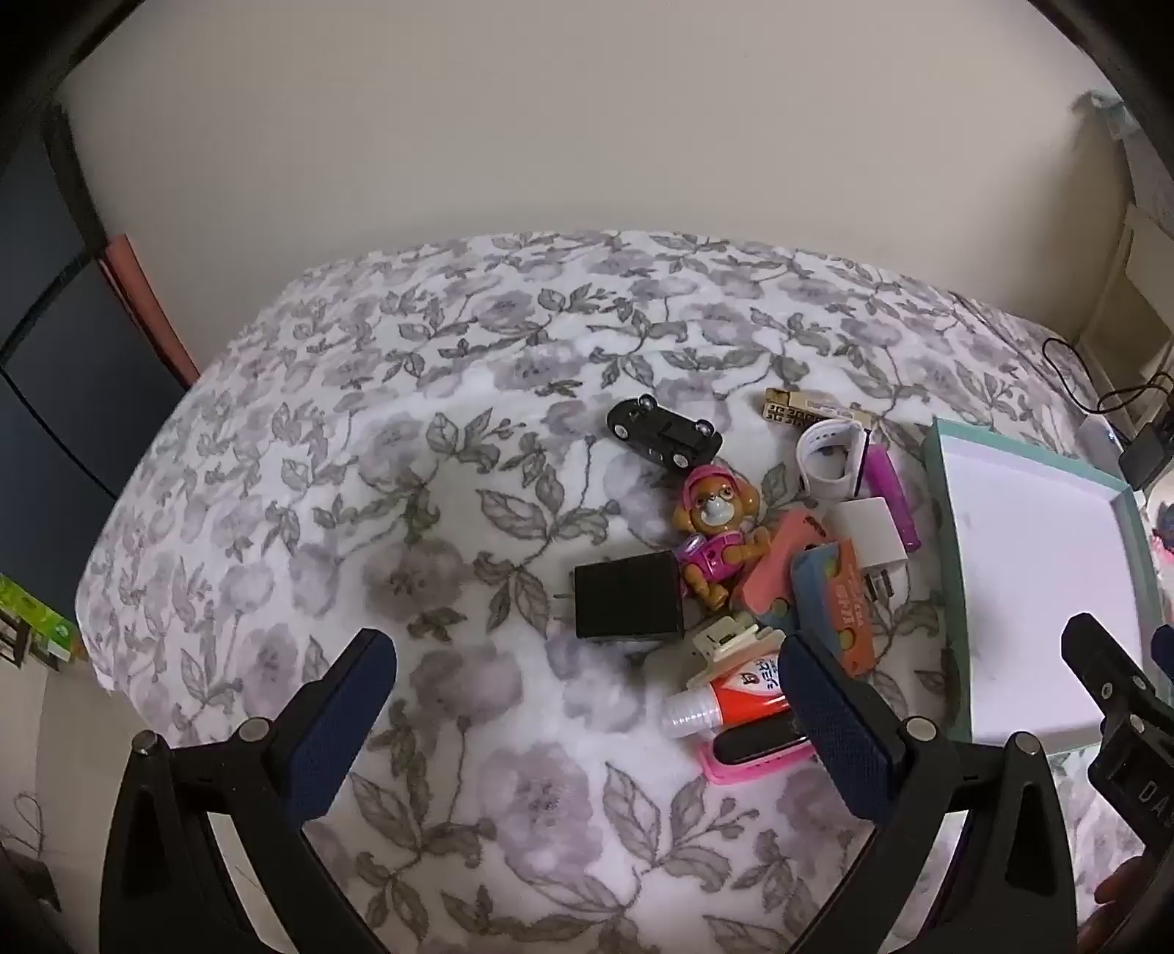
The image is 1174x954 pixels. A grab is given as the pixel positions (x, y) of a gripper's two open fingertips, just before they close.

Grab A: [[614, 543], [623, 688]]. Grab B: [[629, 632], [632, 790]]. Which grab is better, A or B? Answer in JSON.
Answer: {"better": "A", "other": "finger_hits_object"}

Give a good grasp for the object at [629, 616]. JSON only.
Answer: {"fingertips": [[550, 615], [709, 611]]}

